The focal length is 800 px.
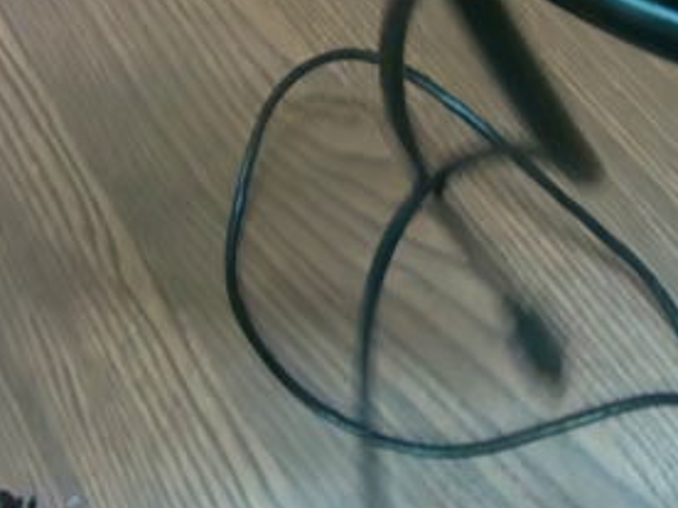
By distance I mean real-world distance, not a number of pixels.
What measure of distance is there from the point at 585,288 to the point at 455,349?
64 millimetres

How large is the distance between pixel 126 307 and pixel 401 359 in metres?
0.13

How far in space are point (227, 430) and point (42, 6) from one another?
0.26 m

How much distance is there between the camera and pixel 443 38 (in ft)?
1.30

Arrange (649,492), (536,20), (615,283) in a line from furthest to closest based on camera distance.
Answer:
(536,20) > (615,283) > (649,492)

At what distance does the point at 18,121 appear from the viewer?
41.9cm

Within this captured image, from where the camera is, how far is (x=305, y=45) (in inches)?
16.09

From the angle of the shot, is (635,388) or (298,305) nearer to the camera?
(635,388)

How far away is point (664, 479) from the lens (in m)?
0.31

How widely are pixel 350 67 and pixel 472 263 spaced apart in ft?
0.40

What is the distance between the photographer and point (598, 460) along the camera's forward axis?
317 mm

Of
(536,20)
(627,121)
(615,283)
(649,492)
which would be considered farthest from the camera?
(536,20)

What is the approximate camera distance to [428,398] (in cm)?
33.7

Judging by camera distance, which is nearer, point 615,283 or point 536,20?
point 615,283

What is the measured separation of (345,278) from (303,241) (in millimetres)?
27

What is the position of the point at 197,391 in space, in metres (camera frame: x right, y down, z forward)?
(-0.060, 0.060, 0.355)

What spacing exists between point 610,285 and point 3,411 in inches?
10.76

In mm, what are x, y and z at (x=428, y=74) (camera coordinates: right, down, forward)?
(45, -89, 392)

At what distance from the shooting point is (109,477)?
348 millimetres

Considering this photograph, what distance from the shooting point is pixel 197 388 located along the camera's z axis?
1.166ft

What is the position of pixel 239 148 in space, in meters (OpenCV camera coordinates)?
(-0.047, -0.051, 0.394)

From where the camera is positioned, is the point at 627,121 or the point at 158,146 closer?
the point at 627,121

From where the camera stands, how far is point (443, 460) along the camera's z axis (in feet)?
1.07
